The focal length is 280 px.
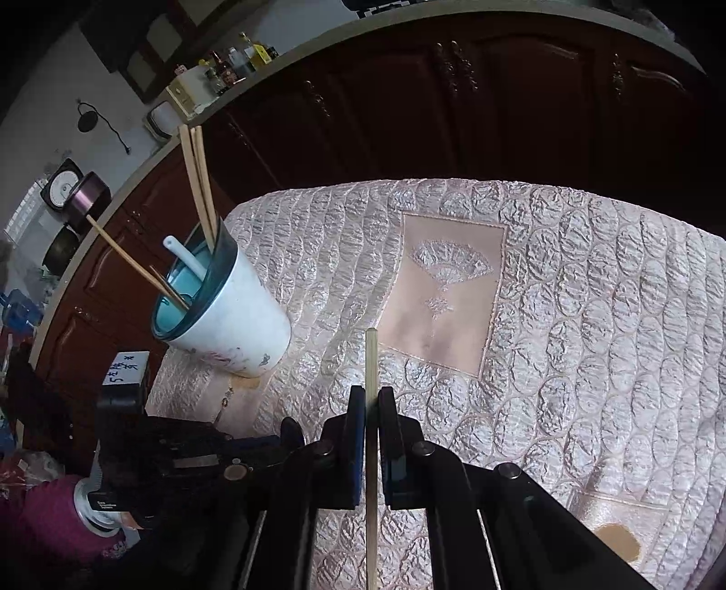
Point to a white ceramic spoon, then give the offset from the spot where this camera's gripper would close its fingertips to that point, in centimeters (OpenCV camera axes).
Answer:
(184, 257), offset (-19.6, -10.3, 11.5)

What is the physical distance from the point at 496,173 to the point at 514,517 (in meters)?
0.890

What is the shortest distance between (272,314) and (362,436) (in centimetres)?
20.2

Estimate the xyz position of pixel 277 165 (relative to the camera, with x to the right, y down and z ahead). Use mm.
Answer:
(-365, -627, 967)

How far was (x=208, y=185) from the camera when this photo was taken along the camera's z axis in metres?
0.190

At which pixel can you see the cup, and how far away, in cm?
(235, 312), 21.8 cm

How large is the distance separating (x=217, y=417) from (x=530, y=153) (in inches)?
35.83

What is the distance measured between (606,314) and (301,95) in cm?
94.3

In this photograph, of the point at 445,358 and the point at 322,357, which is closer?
the point at 445,358

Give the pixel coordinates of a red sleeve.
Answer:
[50, 535]

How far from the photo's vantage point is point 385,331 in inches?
9.81

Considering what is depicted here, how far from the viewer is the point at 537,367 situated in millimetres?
183

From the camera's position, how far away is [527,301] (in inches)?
8.03

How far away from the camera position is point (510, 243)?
213 millimetres

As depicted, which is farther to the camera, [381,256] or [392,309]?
[381,256]

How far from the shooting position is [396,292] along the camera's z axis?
263mm

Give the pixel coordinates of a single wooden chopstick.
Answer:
(371, 358)

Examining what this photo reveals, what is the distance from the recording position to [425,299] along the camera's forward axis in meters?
0.248

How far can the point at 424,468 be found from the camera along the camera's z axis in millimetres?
75

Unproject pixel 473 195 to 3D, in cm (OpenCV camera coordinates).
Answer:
(9.9, -11.5, 22.7)

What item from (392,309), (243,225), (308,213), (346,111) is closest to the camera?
(392,309)
